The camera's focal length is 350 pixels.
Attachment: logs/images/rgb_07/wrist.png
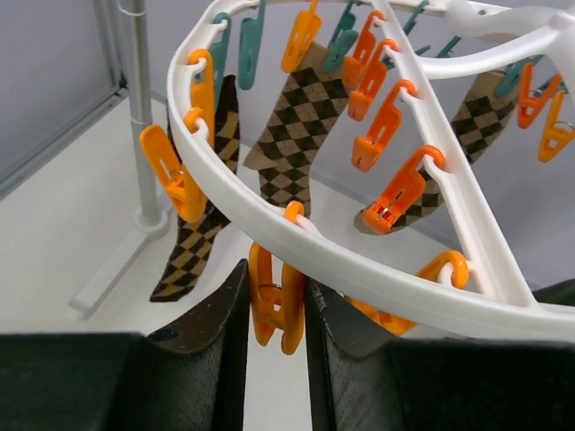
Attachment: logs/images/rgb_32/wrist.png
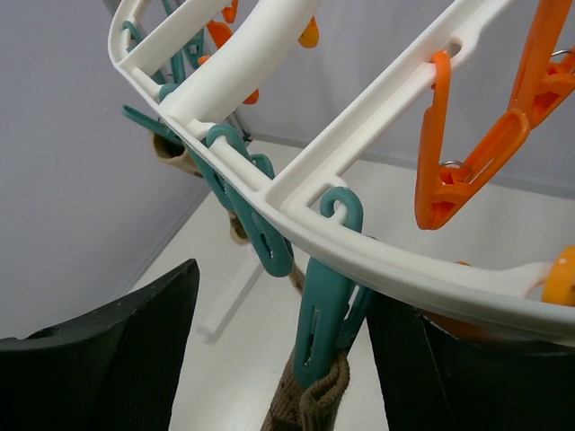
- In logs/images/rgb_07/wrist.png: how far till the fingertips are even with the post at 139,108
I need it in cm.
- Looking down the gripper's axis, the fingertips are behind the post at 139,108 by 25.4cm.
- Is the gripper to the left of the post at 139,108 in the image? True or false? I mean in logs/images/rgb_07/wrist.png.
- False.
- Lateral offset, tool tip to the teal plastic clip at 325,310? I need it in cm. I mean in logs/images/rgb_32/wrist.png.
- Measured sideways from the fingers, the position of the teal plastic clip at 325,310 is 1.5cm right.
